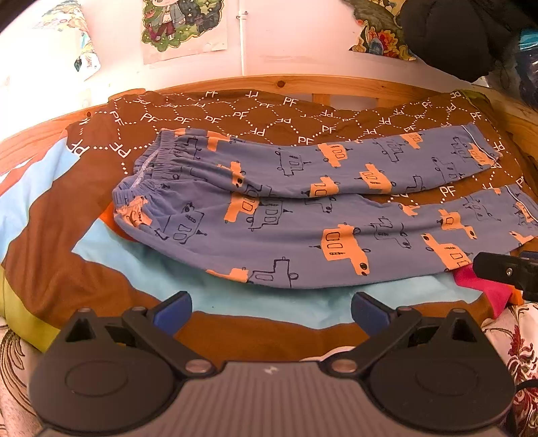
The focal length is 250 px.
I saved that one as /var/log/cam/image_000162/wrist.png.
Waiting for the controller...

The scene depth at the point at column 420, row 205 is 34.8 centimeters.
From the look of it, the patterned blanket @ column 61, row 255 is 14.7 centimeters from the camera.
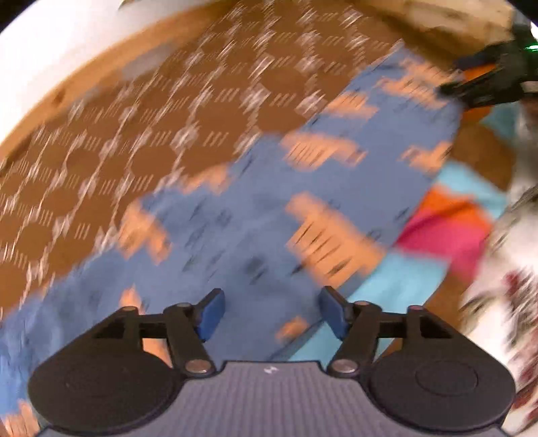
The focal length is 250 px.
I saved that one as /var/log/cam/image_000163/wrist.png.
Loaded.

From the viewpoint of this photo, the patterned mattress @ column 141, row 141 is 27.1 centimeters away.
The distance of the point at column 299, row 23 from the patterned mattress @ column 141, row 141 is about 31.0 centimeters.
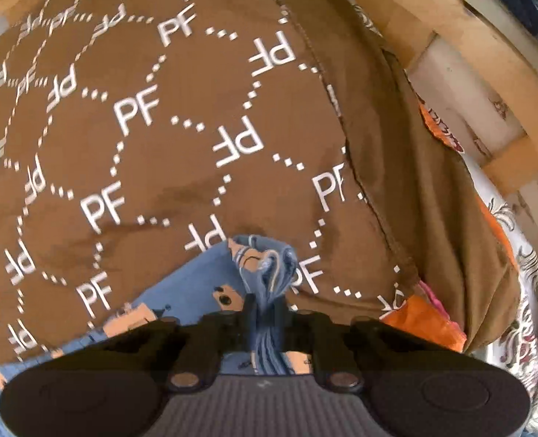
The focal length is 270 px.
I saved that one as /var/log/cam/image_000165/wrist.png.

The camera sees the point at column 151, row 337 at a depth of 7.3 centimeters.
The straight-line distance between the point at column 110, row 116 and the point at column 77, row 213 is 6.5 centimeters.
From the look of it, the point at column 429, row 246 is 15.8 centimeters from the camera.
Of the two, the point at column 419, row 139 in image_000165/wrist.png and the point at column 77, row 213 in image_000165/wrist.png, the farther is the point at column 419, row 139 in image_000165/wrist.png.
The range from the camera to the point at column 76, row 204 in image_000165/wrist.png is 14.2 centimeters.
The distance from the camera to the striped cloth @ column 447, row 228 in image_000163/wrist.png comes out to 14.9 centimeters.
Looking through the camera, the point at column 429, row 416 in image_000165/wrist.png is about 4.0 centimeters away.
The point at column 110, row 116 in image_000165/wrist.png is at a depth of 14.4 centimeters.
